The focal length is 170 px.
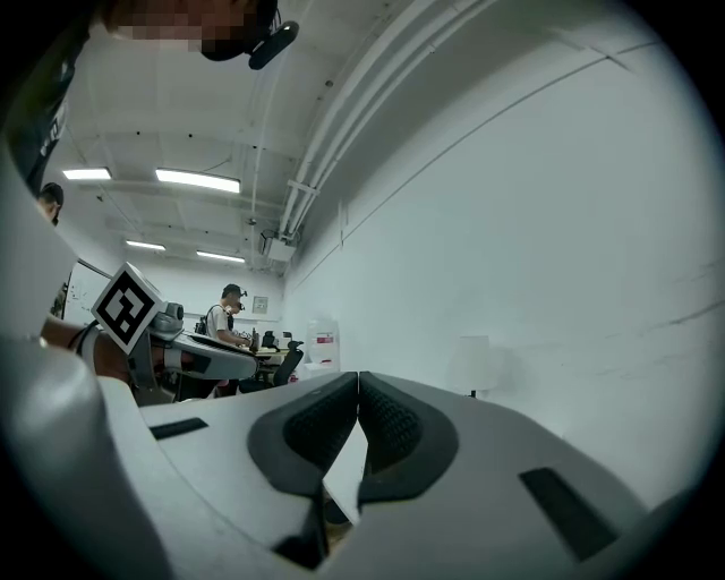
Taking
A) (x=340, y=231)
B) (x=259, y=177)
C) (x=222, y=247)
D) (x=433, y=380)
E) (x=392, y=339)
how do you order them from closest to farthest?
(x=433, y=380)
(x=392, y=339)
(x=340, y=231)
(x=259, y=177)
(x=222, y=247)

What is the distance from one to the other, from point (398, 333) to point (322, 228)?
7.644 feet

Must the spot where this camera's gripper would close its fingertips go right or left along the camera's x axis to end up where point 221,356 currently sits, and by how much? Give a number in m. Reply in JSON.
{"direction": "left", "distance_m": 0.141}

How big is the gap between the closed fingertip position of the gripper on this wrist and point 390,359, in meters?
1.051

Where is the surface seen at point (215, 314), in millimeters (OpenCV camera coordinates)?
(-1634, 306, 1554)

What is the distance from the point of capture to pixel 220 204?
9.680 feet

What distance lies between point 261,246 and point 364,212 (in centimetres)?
318.7

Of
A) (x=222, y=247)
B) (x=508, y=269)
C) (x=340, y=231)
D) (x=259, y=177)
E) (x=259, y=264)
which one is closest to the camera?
(x=508, y=269)

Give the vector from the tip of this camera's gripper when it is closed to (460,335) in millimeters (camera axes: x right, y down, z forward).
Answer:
(453, 170, 593)

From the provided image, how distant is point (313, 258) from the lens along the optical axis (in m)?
2.948

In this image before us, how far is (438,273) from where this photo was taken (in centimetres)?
85.2

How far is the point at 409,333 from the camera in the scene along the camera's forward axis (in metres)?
0.959

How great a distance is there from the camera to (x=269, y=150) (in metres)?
2.111

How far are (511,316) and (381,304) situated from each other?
821 millimetres

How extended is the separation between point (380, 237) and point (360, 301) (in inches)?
22.33

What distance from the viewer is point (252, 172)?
8.288 ft

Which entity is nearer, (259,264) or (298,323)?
(298,323)

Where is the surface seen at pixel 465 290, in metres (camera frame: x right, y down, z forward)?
(0.472, 0.017, 0.717)

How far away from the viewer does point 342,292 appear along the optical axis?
1796 mm

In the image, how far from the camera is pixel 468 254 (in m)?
0.722

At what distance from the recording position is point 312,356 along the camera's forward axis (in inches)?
62.76

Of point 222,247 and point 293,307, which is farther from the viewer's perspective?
point 222,247

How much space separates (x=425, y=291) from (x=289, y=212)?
96.38 inches

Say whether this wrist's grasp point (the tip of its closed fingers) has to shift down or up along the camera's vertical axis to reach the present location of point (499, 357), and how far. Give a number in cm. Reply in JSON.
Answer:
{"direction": "down", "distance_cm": 22.3}

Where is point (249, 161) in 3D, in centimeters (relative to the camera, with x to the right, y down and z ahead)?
(-200.1, -223.7, 230.6)

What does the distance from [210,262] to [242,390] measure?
5221mm

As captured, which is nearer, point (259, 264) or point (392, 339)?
point (392, 339)
